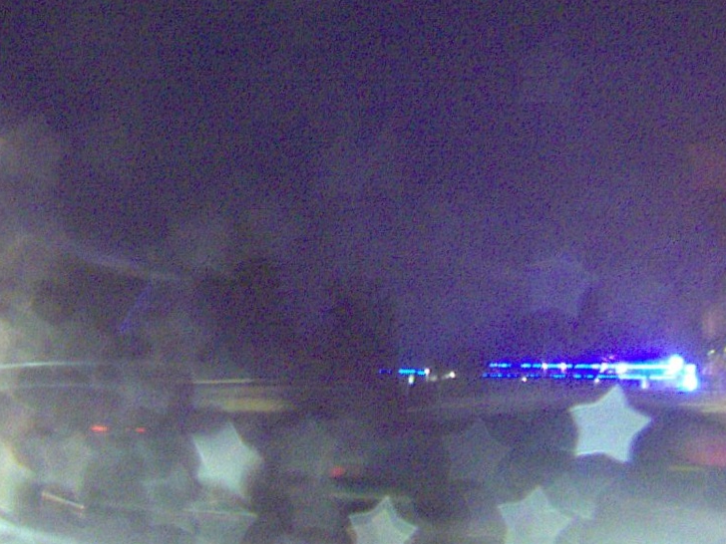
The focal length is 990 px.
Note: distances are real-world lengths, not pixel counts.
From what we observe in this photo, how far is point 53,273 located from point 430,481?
4853 centimetres

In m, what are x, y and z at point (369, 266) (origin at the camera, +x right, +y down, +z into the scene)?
(0.15, -0.19, 42.22)

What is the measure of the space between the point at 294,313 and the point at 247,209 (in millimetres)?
9166

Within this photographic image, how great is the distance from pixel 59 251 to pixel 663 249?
29.6m

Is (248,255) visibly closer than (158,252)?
Yes

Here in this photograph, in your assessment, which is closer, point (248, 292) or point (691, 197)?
point (691, 197)

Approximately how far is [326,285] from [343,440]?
3773 centimetres

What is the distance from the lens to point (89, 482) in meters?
4.82

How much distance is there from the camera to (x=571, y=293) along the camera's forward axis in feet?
212

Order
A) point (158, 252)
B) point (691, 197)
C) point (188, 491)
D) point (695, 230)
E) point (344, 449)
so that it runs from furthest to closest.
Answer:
point (158, 252) → point (691, 197) → point (695, 230) → point (188, 491) → point (344, 449)

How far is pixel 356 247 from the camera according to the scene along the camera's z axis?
138 feet

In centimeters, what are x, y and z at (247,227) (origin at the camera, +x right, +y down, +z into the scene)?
(-524, -189, 4449)

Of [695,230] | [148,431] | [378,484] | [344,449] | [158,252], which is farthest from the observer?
[158,252]

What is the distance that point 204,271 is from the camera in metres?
44.2

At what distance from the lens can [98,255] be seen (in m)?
50.2

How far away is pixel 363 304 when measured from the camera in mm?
42216

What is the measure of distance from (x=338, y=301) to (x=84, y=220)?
51.9 ft

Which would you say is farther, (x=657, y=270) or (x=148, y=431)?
(x=657, y=270)

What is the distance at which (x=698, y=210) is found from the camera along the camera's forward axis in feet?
107

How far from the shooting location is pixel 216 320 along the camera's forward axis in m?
42.5

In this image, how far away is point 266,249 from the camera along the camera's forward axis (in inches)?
1814

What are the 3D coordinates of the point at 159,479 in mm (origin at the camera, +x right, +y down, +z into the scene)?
(-918, 901, 4326)

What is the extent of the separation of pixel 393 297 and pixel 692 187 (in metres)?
13.7
